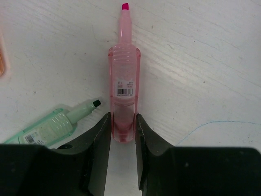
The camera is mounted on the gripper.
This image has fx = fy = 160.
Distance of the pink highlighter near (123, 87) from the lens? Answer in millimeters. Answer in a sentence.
The pink highlighter near (123, 87) sits 130 millimeters from the camera.
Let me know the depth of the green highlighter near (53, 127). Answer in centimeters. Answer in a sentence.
The range from the camera to the green highlighter near (53, 127) is 13.9 centimeters.
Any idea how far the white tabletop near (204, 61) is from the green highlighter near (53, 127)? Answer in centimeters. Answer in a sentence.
The segment joining the white tabletop near (204, 61) and the green highlighter near (53, 127) has a length of 14.5 centimeters.
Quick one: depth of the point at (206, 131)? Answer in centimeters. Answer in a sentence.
The point at (206, 131) lies at roughly 15.5 centimeters from the camera.
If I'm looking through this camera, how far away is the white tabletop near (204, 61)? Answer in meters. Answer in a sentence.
The estimated depth of the white tabletop near (204, 61) from the camera is 0.141 meters.
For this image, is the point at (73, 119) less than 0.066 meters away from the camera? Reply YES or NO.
NO
